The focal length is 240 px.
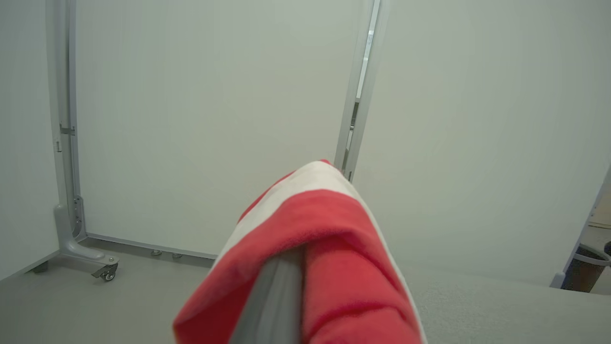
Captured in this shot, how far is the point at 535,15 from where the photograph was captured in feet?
2.340

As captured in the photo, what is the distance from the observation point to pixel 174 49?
2.512ft

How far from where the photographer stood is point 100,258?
0.802 meters

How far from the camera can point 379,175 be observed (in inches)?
33.17

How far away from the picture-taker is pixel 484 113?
0.782 meters

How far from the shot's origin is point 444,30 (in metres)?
0.736

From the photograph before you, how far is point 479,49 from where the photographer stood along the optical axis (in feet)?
2.438

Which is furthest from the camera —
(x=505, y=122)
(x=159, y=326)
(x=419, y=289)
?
(x=505, y=122)

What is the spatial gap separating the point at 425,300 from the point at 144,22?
3.606 ft

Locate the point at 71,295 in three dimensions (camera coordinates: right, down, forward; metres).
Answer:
(-0.757, 0.402, 0.722)

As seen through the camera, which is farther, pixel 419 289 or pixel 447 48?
pixel 447 48

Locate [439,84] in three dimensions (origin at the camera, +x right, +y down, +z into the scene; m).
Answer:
(0.454, -0.292, 0.770)

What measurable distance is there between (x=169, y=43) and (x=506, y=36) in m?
1.111

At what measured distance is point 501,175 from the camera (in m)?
0.819

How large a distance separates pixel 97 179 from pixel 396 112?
44.71 inches

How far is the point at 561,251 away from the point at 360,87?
3.348ft

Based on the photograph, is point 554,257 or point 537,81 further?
point 554,257

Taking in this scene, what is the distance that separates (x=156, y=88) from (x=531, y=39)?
127.4 centimetres

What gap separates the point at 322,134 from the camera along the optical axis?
0.824 meters

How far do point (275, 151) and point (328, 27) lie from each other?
0.443 metres

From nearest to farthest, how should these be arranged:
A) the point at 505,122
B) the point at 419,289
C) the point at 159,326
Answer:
the point at 419,289 → the point at 159,326 → the point at 505,122

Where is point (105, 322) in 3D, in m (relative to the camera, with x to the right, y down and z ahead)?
(-0.584, 0.443, 0.658)

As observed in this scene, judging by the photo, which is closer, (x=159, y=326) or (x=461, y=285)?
(x=461, y=285)
